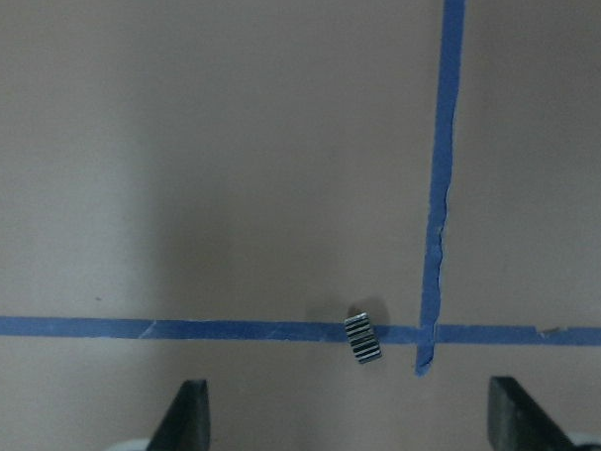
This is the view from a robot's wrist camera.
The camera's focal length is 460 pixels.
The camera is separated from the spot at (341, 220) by 23 cm.
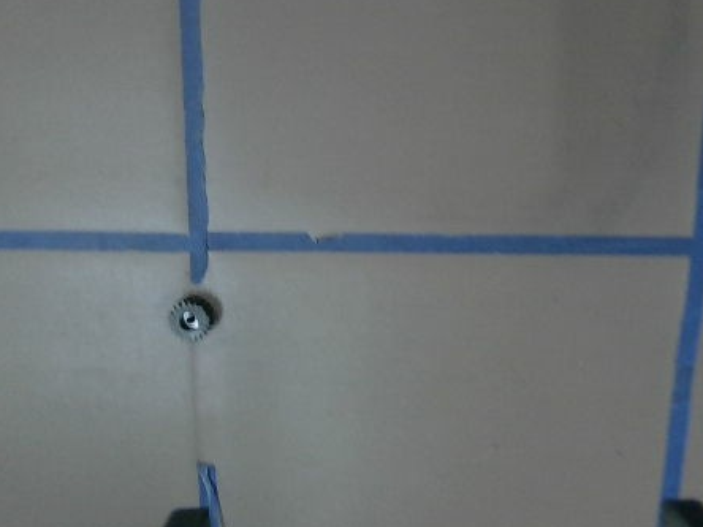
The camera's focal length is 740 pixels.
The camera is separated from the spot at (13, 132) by 36 cm.
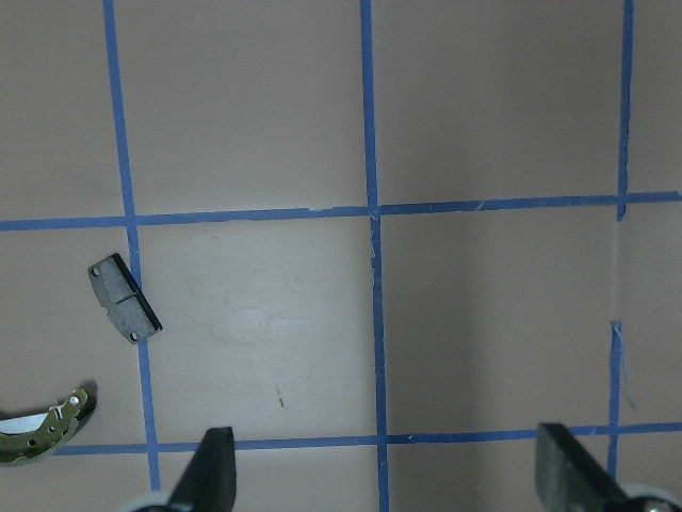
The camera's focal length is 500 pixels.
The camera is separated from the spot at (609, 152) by 48 cm.
